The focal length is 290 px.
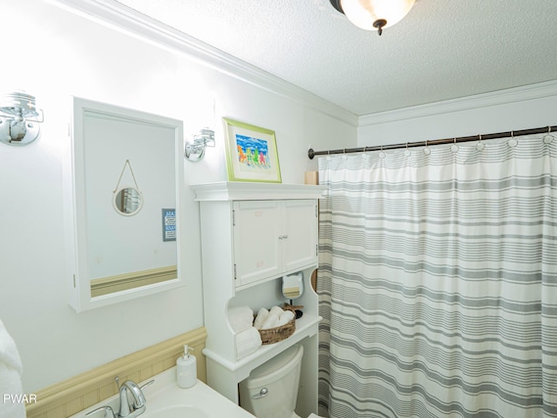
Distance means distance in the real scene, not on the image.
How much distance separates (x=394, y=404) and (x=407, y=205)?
4.16ft

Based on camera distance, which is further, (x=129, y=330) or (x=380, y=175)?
(x=380, y=175)

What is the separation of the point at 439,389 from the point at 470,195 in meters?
1.13

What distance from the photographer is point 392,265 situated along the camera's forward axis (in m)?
1.86

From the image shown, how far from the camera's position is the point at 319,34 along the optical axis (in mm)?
1303

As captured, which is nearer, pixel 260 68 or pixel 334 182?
pixel 260 68

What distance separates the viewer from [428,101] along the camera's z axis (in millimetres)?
2267

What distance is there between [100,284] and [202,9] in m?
1.10

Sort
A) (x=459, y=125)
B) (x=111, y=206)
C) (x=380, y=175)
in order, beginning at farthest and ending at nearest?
(x=459, y=125), (x=380, y=175), (x=111, y=206)

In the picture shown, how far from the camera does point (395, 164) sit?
182 cm

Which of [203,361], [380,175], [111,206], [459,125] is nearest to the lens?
[111,206]

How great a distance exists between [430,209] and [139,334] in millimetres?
1655

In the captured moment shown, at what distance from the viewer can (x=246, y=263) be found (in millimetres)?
1398

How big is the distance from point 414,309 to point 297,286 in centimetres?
73

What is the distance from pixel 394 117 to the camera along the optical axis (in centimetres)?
251

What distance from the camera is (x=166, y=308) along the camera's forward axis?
1.35 metres

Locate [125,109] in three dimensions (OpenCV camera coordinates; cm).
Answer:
(-56, -37, 107)

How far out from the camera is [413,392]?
5.95 feet

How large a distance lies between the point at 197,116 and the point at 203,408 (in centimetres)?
132

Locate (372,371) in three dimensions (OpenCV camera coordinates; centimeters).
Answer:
(62, 108, 193)

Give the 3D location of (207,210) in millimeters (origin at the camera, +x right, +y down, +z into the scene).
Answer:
(-351, 9, 1430)

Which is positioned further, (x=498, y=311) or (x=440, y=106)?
(x=440, y=106)

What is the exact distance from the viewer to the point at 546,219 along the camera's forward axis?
1413mm
